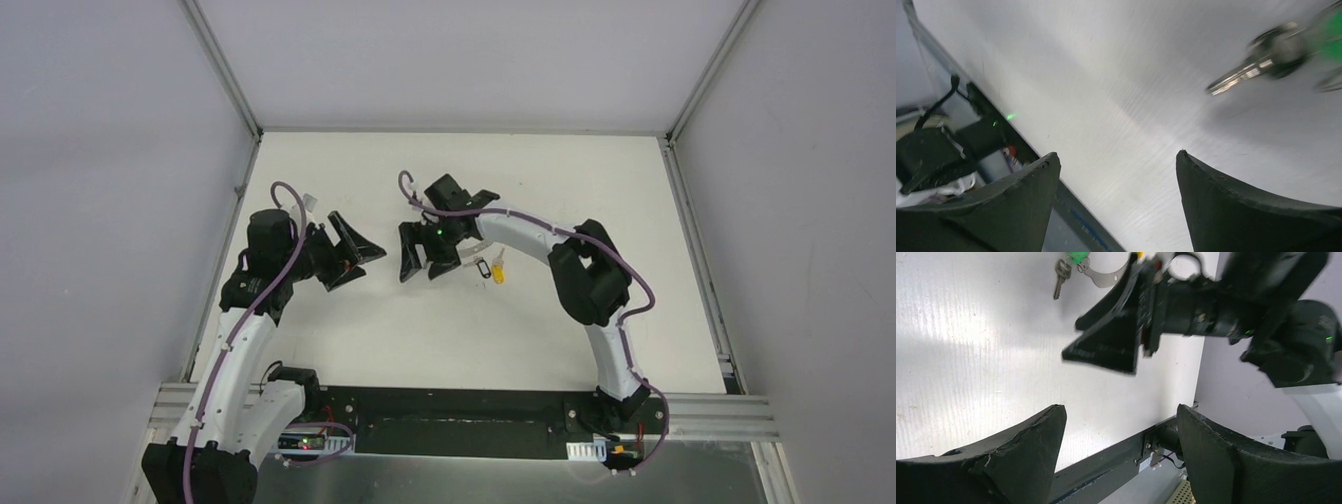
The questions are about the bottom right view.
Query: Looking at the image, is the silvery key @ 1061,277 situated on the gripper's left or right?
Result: left
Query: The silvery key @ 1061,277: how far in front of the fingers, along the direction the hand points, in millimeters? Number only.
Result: 226
